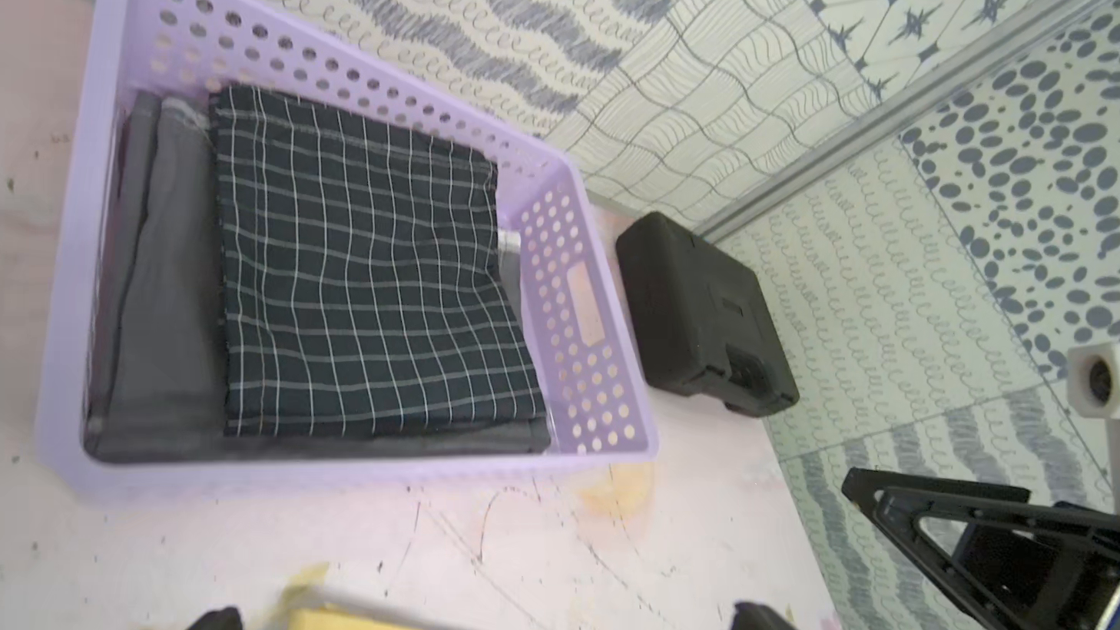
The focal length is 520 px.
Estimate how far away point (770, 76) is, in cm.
54.5
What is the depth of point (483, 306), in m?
0.36
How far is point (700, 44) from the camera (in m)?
0.49
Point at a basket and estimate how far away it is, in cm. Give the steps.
Pixel: (186, 35)
Edges: (63, 213), (613, 281)
Span in the image = √((613 - 63)² + (281 - 213)²) = 554 px
Real span ≈ 33.0 cm
Depth = focal length · real span / span in the image = 520 · 33.0 / 554 = 31.0 cm
